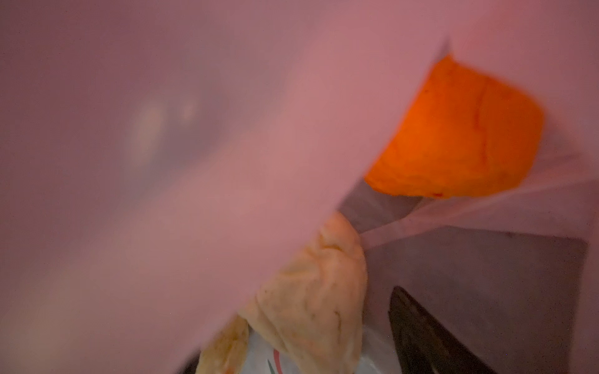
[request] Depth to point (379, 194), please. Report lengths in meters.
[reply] 0.130
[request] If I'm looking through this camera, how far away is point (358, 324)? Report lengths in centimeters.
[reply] 10.4
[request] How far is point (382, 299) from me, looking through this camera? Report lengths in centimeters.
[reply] 11.3
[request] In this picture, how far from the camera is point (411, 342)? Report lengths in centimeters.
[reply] 7.9
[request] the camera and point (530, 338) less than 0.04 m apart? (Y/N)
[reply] N
